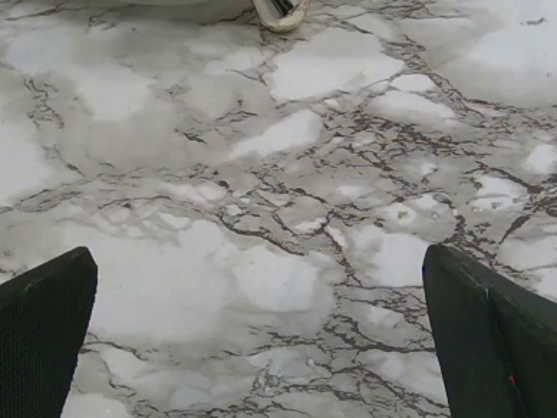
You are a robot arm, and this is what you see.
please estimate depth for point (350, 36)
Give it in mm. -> 255
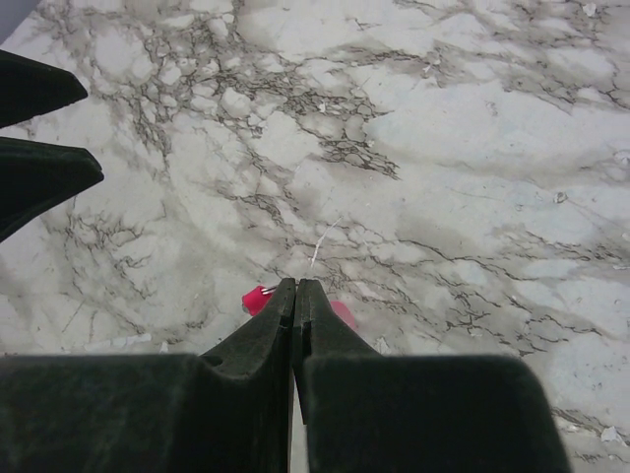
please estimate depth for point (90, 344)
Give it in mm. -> 305
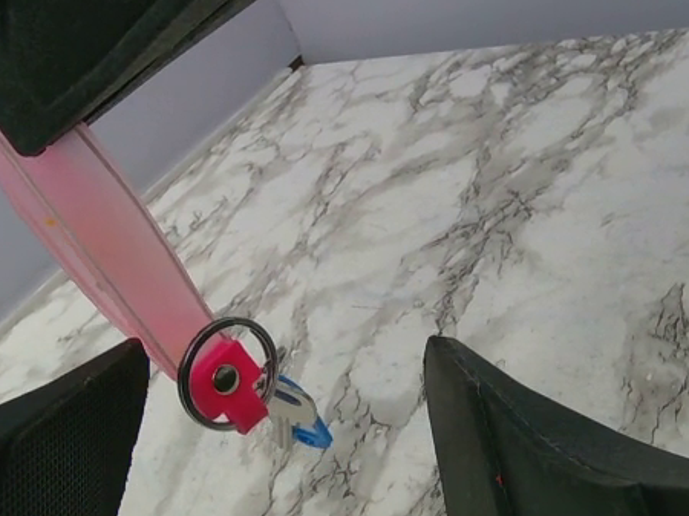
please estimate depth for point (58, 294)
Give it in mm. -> 547
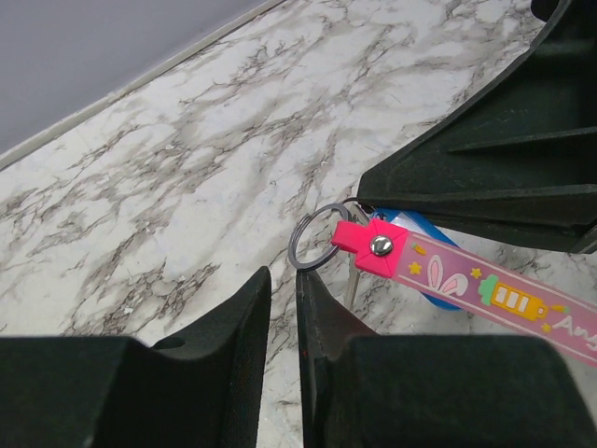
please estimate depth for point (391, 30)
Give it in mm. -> 495
